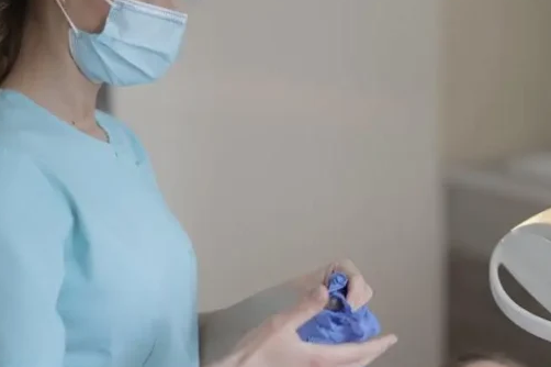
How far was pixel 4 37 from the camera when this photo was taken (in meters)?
1.15

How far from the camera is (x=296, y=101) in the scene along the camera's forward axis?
220cm

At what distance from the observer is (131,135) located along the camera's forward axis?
1.27 meters

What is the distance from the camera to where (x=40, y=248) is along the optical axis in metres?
0.96

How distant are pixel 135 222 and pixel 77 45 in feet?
0.66

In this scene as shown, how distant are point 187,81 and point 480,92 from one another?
78cm

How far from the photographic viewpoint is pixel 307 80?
7.26 ft

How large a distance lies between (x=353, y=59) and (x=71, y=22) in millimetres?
1238

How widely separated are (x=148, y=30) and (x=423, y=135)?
1336mm

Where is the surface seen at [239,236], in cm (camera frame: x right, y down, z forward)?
(-8, 12, 220)

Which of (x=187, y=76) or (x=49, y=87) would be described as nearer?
(x=49, y=87)

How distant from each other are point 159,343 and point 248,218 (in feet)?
3.56

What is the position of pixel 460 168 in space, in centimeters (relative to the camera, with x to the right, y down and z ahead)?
(45, -4, 241)

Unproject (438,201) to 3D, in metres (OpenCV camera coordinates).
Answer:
(0.40, 0.04, 2.41)

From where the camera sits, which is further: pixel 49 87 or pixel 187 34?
pixel 187 34

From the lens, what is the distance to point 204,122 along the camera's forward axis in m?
2.13

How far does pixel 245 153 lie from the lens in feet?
7.14

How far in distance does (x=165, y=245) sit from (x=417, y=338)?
1413 mm

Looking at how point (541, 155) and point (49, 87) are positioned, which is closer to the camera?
point (49, 87)

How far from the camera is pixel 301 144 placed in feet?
7.31

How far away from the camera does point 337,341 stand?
1083 millimetres
